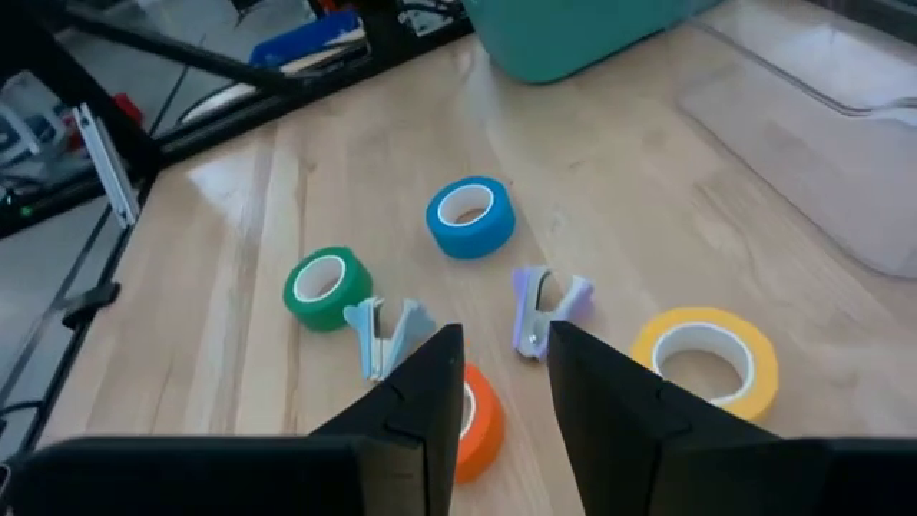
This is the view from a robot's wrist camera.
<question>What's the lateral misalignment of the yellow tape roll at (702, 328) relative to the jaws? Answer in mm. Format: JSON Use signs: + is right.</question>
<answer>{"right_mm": 109}</answer>
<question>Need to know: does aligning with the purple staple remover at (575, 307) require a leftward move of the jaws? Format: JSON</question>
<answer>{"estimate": false}</answer>
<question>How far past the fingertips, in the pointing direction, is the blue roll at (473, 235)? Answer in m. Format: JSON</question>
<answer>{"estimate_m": 0.212}</answer>
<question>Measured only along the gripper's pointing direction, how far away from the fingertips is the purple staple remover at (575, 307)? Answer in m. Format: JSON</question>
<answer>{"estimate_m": 0.144}</answer>
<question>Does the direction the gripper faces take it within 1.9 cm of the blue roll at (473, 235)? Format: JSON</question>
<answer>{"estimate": false}</answer>
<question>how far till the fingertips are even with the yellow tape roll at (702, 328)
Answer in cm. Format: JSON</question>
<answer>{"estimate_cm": 10.7}</answer>
